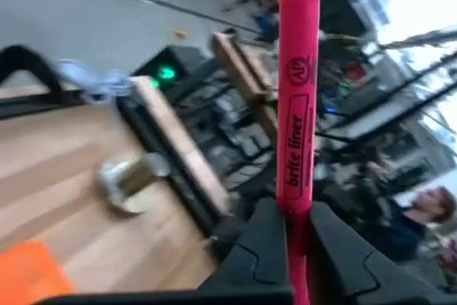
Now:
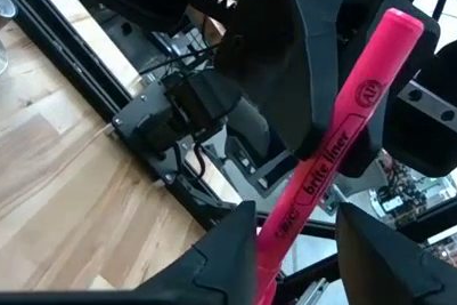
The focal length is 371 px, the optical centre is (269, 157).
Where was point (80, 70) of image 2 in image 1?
[192, 196]
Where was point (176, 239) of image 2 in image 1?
out of view
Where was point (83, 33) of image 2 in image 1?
[192, 164]
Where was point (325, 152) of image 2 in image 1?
moved
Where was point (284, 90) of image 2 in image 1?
moved
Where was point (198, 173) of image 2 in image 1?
hidden
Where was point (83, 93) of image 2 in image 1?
[191, 214]
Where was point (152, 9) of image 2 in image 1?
moved
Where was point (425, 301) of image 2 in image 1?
on the gripper
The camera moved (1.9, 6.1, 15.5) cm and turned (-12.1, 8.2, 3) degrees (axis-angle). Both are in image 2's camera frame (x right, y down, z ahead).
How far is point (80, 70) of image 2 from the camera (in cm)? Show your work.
In image 1: (192, 196)
Lens distortion: small
Corrected for the turn = (192, 196) rotated by (12.1, -8.2, -3) degrees = (135, 123)
Disparity in x = 135 − 80 = 55 px
Pixels from centre = 135 − 269 = -134 px
Depth = (focal length × move right − pixels from centre × move ahead) ÷ disparity = (371 × 1.9 − (-134) × 15.5) ÷ 55 = (704.9 − (-2077)) ÷ 55 = 2781.9 ÷ 55 = 50.6 cm
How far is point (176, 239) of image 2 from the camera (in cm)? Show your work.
In image 1: out of view, so can't triangulate
Depth ≈ 53.3 cm
